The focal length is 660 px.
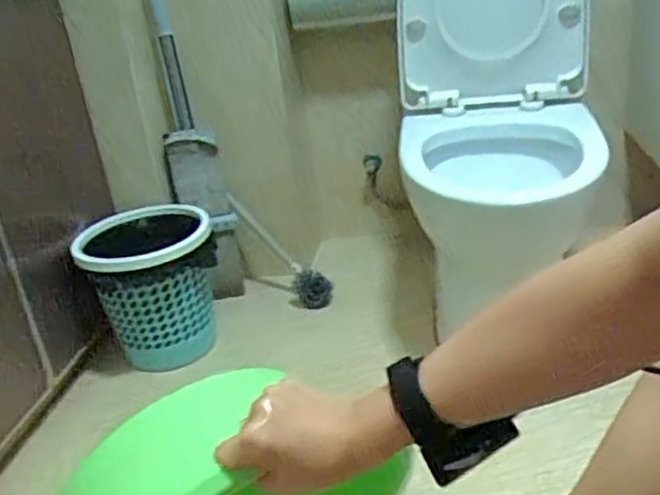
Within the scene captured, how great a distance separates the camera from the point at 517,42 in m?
1.251

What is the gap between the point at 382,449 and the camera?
0.454 metres

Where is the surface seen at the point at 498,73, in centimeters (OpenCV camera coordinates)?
(32.4, -33.5, 127.3)

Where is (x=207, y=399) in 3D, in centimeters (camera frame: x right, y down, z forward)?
(-10.9, 13.5, 58.8)

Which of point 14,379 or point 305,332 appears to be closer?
point 14,379

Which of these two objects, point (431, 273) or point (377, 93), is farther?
point (377, 93)

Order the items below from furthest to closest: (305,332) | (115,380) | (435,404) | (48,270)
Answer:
(305,332), (115,380), (48,270), (435,404)

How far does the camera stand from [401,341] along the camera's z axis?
50.73 inches

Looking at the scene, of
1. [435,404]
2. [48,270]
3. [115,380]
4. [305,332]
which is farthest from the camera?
[305,332]

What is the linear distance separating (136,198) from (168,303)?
1.180 feet

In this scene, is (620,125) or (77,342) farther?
(620,125)

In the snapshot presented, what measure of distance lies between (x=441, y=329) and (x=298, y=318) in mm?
311

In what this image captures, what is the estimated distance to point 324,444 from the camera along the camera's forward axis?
0.452 meters

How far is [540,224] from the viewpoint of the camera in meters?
1.218

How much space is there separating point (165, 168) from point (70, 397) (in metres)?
0.511

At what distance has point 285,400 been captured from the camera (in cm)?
47.2

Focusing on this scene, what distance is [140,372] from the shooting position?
127.7 centimetres

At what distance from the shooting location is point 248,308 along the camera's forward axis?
54.34 inches

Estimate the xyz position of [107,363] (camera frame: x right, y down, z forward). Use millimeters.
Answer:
(-418, 218, 1240)

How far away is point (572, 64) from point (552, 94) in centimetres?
6.3

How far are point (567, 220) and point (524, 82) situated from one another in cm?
27.8

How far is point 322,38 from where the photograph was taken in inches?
55.81

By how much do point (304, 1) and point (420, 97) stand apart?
308 mm
